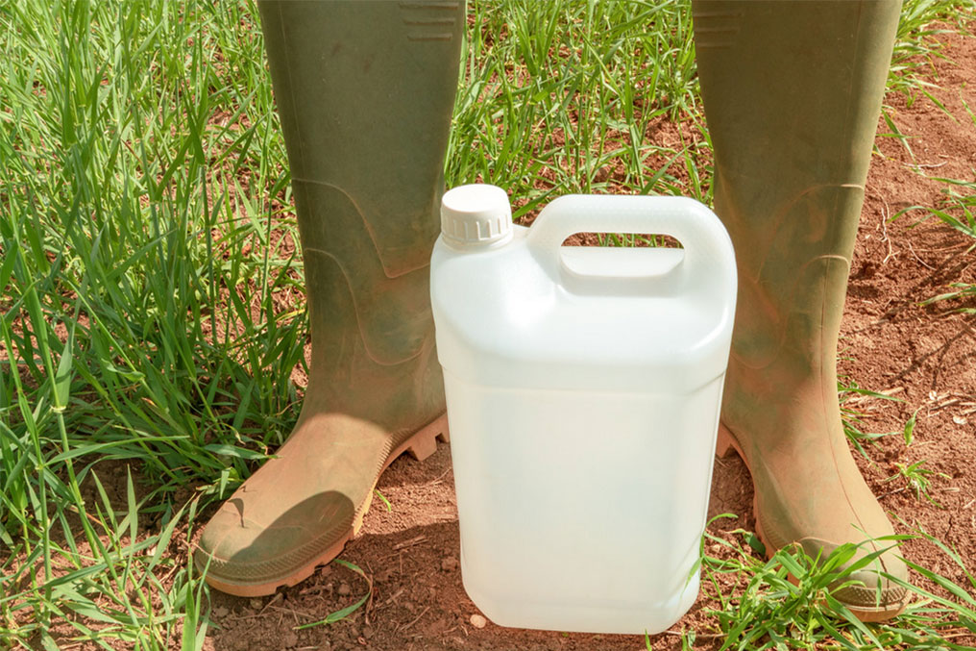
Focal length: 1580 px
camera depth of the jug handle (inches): 37
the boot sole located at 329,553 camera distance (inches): 44
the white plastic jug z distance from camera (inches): 38
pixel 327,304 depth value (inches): 44
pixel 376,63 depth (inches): 41
